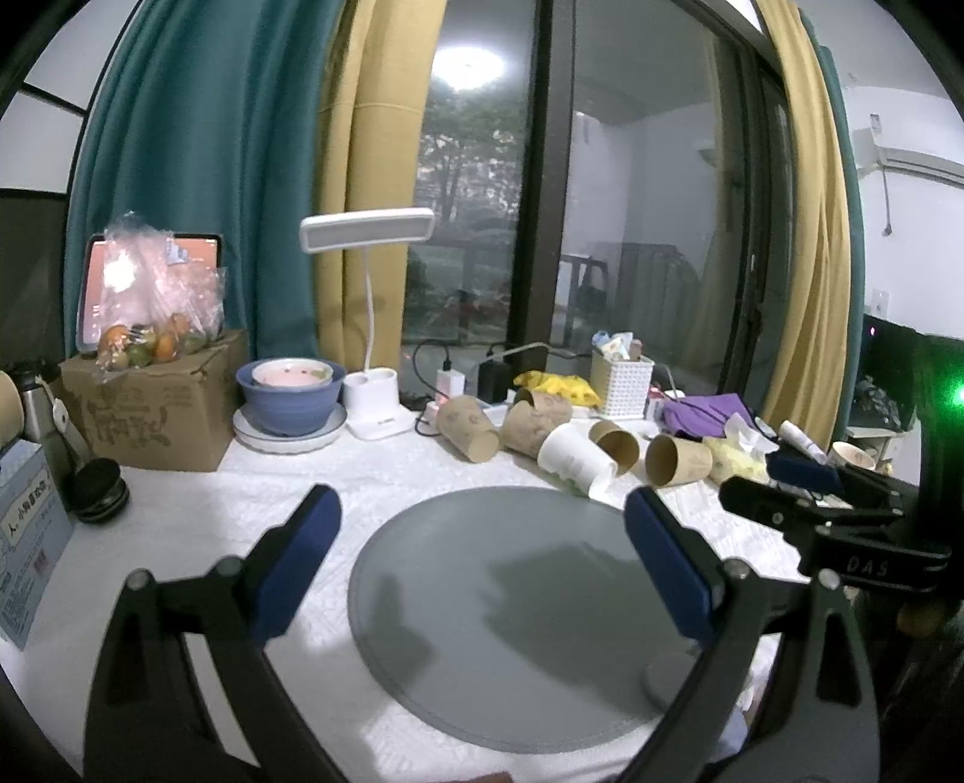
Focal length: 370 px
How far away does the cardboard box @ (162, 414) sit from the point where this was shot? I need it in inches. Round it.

About 12 inches.

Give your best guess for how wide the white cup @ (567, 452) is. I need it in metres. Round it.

I'd put it at 0.06 metres.

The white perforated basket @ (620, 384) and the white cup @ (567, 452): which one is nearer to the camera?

The white cup, by the look of it.

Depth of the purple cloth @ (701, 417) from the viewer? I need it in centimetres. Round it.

Roughly 62 centimetres from the viewpoint.

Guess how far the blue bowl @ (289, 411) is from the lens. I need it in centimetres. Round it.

Somewhere near 44 centimetres.

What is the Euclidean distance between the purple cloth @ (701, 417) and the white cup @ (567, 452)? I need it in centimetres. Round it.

37 centimetres or so.

